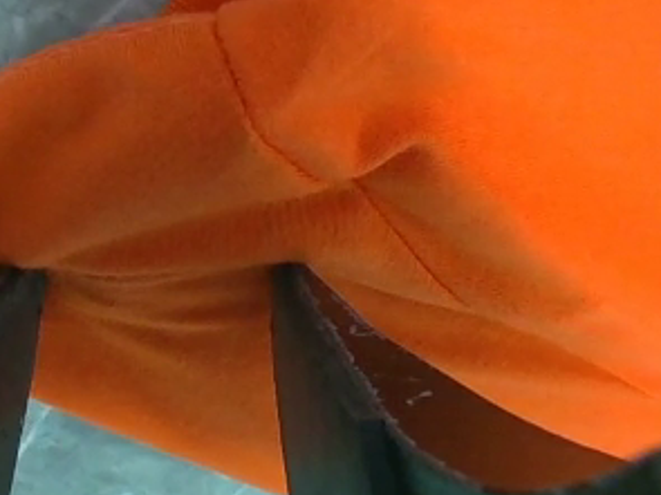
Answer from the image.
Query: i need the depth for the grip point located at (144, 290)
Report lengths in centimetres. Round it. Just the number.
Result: 15
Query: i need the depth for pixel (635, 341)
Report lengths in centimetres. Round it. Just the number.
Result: 16
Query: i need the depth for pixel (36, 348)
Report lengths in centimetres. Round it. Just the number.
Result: 15
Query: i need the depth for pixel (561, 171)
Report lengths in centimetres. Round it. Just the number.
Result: 15
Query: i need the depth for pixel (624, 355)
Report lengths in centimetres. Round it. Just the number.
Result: 16
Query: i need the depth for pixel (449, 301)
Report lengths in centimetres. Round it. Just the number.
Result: 15
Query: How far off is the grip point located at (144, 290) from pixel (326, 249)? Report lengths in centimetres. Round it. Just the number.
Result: 3
